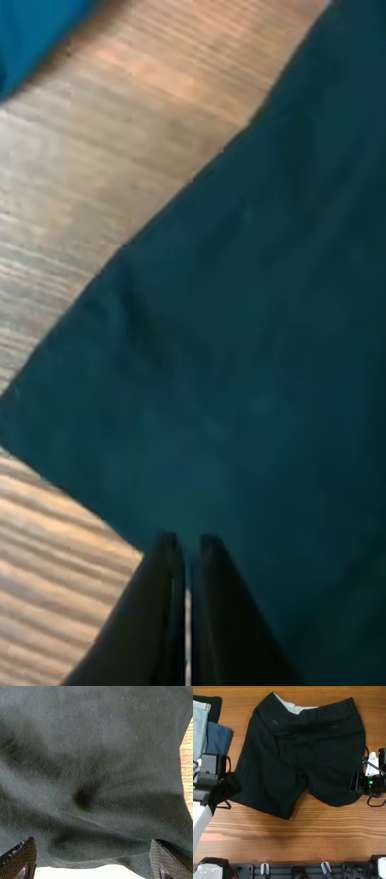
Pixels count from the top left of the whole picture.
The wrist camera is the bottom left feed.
### Work out how much the end effector should move sideways and vertically to point at the shorts seen at (77, 767). (Unit: inches)
Left 0.7 inches and up 0.8 inches.

### Tell me the distance between the camera and the shorts seen at (77, 767).
Options: 2.2 inches | 6.1 inches | 3.6 inches
6.1 inches

